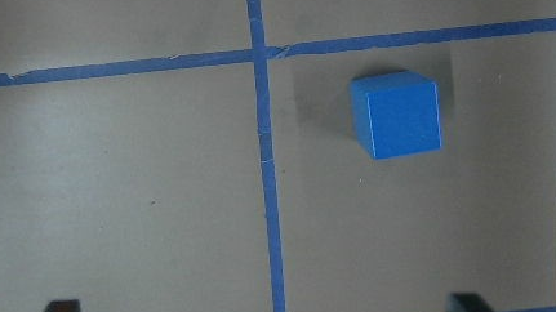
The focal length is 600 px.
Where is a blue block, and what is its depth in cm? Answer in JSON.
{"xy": [397, 103], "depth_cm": 41.0}
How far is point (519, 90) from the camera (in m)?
0.459
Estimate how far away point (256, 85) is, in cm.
45.6
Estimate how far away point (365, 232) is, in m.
0.480
